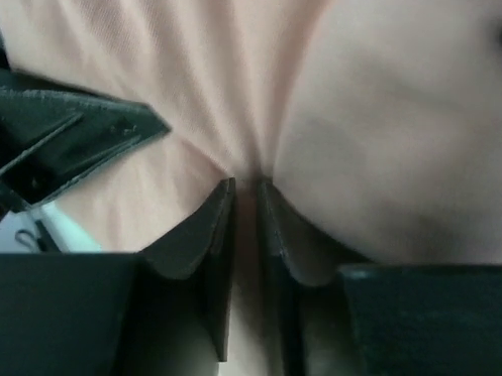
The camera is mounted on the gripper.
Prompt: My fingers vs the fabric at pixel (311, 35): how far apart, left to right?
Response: Right 1.8 cm

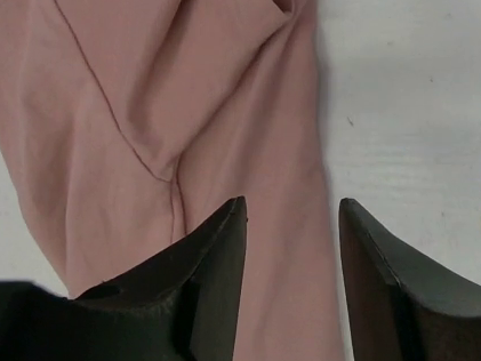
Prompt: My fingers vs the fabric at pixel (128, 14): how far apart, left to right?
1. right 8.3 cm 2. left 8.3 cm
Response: 2. left 8.3 cm

